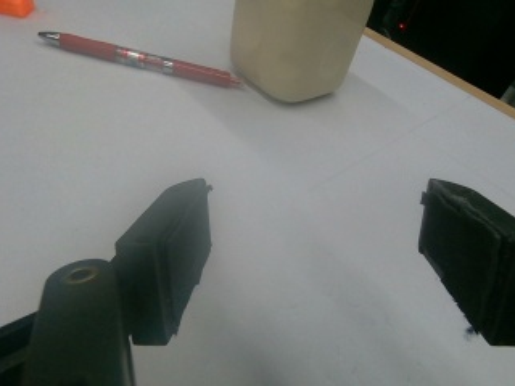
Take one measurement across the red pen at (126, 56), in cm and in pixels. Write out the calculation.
Actual size: about 14.6 cm
Opposite edges: (37, 35), (239, 83)
Size in the image = sqrt((239 - 37)^2 + (83 - 35)^2) = 208 px
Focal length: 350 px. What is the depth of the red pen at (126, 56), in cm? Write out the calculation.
Depth = focal length * actual size / size in the image = 350 * 14.6 / 208 = 24.6 cm
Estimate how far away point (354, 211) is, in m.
0.207
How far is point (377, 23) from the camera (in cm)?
176.3
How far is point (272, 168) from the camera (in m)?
0.217
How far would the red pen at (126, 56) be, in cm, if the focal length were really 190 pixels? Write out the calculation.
Depth = focal length * actual size / size in the image = 190 * 14.6 / 208 = 13.3 cm
